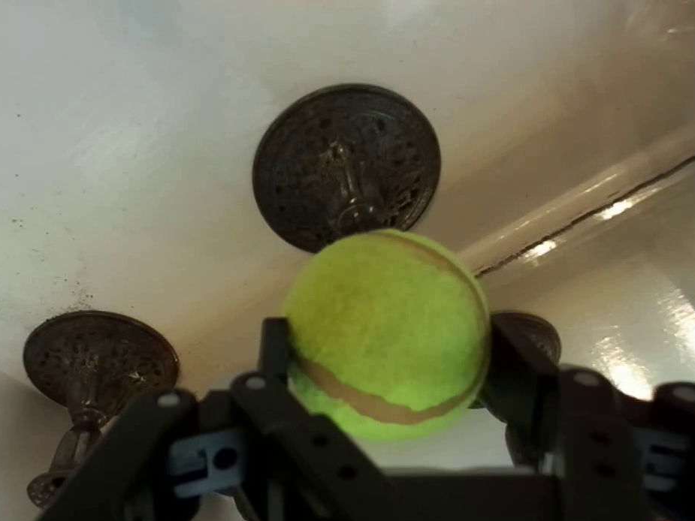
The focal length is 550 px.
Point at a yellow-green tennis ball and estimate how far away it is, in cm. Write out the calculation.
Location: (386, 312)
Endpoints: (380, 230), (396, 438)
Size in pixels = sqrt((396 - 380)^2 + (438 - 230)^2) = 209 px
Physical size ≈ 5.8 cm
Distance = focal length * physical size / size in pixels = 550 * 5.8 / 209 = 15.3 cm
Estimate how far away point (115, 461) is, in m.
0.10
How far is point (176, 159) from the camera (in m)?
0.26
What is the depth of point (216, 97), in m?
0.24
